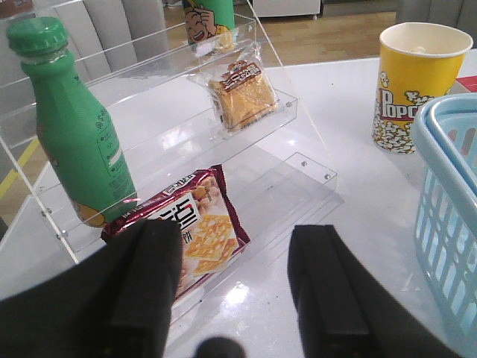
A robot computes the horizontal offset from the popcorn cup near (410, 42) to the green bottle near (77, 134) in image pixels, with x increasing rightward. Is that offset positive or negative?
negative
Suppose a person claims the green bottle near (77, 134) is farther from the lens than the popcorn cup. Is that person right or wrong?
wrong
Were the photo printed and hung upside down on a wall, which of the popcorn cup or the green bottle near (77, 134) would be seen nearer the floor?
the popcorn cup
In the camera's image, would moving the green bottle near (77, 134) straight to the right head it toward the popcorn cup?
yes
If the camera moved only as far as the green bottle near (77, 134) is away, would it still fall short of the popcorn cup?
yes
